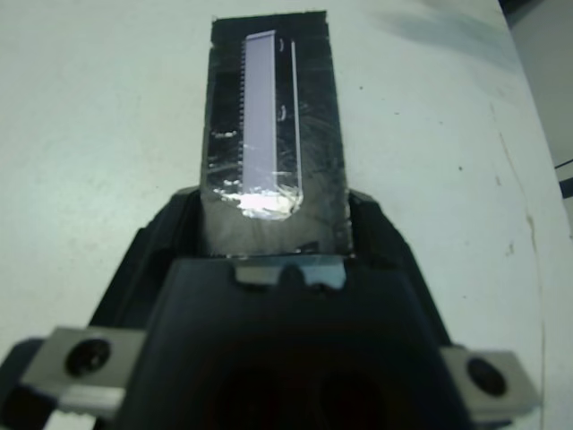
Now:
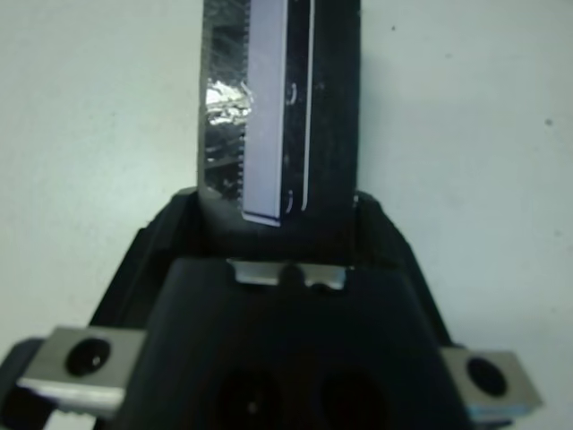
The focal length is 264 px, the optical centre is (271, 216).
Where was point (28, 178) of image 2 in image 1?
[51, 133]
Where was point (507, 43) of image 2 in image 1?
[439, 114]
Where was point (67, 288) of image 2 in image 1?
[68, 231]
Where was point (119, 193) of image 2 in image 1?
[136, 161]
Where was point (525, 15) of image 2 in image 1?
[454, 98]
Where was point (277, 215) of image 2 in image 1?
moved
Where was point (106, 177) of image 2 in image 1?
[126, 146]
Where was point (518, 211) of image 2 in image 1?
[443, 224]
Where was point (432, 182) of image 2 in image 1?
[385, 194]
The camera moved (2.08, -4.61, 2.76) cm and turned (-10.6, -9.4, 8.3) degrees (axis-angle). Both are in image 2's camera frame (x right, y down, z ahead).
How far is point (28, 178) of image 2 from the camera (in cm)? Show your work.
Same point in image 1: (51, 133)
Lens distortion: small
Without the rotation = (51, 133) rotated by (10.6, 9.4, -8.3) degrees = (93, 118)
Disparity in x = 93 − 28 = 65 px
Pixels from centre = 93 − 271 = -178 px
Depth = (focal length × move right − pixels from centre × move ahead) ÷ disparity = (264 × 2.08 − (-178) × 2.76) ÷ 65 = (549.12 − (-491.28)) ÷ 65 = 1040.4 ÷ 65 = 16.0 cm
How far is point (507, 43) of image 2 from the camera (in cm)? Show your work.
Same point in image 1: (439, 114)
Lens distortion: too large to triangulate
Depth by eye ≈ 15.6 cm
